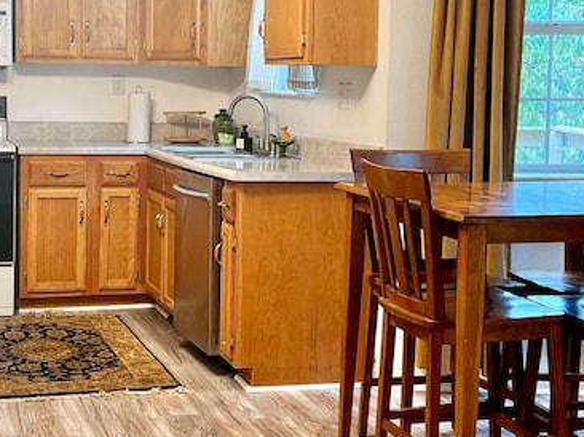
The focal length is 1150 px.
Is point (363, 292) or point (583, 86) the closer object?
point (363, 292)

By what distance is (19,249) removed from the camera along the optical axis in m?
6.01

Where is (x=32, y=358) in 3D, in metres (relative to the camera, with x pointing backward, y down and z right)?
(-5.05, 0.62, -1.15)

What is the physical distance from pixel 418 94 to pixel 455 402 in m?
1.88

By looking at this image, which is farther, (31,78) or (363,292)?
(31,78)

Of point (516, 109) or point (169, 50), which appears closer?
point (516, 109)

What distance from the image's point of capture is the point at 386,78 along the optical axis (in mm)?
4750

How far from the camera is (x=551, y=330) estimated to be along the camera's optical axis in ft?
10.9

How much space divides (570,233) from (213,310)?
6.44ft

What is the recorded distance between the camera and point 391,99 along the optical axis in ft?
15.6

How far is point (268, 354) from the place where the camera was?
467 cm

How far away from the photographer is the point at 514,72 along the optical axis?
469cm

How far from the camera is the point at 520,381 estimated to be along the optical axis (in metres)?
3.70

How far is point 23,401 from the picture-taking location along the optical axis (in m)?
4.41

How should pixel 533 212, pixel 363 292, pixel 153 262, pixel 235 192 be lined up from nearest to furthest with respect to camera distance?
pixel 533 212, pixel 363 292, pixel 235 192, pixel 153 262

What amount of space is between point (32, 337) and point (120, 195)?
1.05 meters

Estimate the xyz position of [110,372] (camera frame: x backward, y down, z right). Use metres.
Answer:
(-4.86, 0.65, -0.77)

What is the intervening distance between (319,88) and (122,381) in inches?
66.2

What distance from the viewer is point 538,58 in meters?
5.30

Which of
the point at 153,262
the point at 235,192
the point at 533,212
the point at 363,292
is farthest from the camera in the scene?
the point at 153,262

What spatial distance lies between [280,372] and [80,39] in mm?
2589

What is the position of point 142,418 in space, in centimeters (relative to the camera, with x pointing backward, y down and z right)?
(-426, 74, -55)

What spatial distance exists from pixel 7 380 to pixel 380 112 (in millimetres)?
1895
